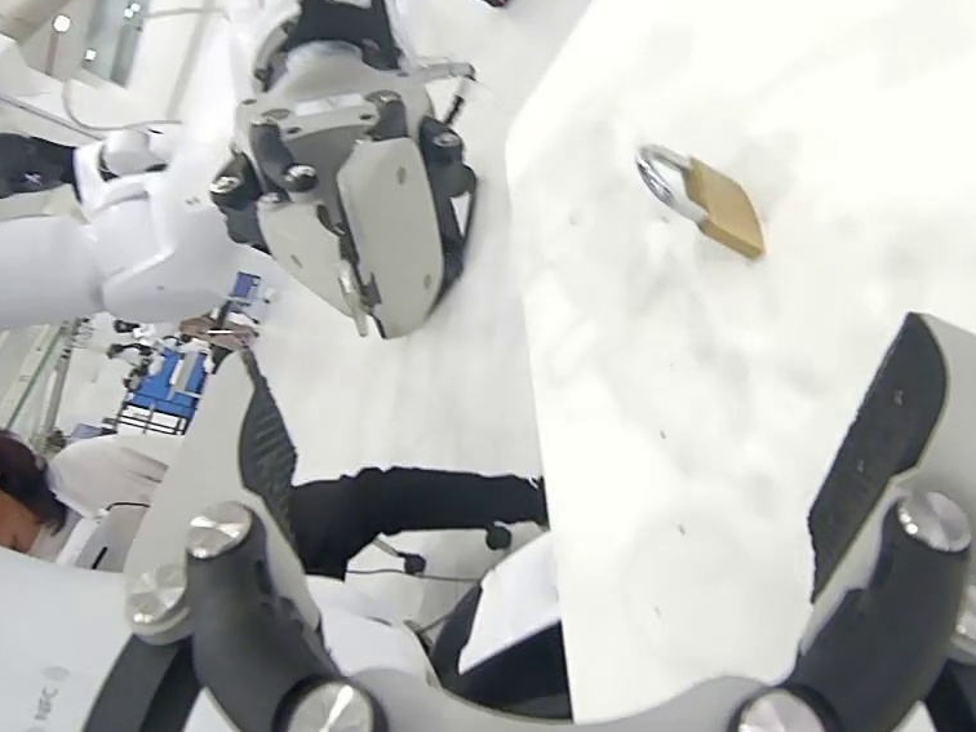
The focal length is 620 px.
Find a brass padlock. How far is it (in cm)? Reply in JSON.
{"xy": [710, 205], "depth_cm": 25.8}
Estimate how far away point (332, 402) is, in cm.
324.8
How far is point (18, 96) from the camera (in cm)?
444.3
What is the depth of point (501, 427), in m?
1.78
